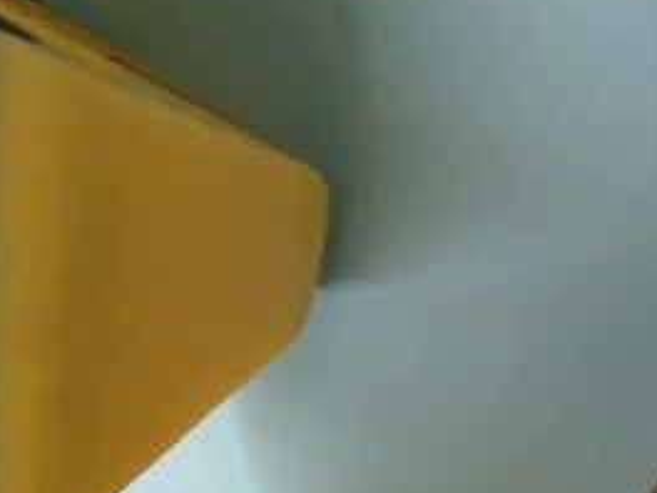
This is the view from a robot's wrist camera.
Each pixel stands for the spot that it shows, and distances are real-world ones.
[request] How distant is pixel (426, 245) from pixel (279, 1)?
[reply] About 1.0 inches.
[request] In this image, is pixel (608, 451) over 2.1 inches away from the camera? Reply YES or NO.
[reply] YES.
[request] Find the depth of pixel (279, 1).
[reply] About 3.5 inches.
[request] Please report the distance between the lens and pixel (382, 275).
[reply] About 3.6 inches.
